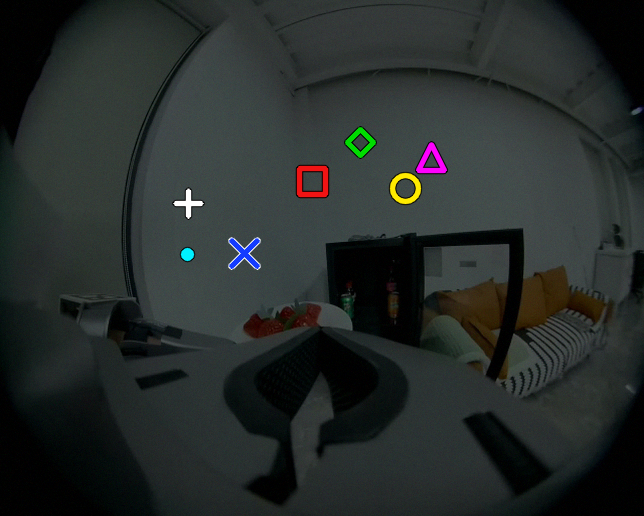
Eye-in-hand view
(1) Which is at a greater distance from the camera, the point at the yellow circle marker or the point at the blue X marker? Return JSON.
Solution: {"estimate": "point at the yellow circle marker"}
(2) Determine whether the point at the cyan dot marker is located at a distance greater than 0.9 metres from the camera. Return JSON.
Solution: {"estimate": false}
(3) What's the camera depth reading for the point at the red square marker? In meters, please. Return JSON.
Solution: {"estimate_m": 1.052}
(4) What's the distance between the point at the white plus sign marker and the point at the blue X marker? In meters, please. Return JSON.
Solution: {"estimate_m": 0.286}
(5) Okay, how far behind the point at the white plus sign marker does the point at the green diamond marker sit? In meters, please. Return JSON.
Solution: {"estimate_m": 0.546}
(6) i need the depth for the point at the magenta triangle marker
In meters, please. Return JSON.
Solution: {"estimate_m": 0.784}
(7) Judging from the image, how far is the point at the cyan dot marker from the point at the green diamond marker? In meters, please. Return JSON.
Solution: {"estimate_m": 1.190}
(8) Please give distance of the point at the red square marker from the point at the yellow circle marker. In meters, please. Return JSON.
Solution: {"estimate_m": 0.646}
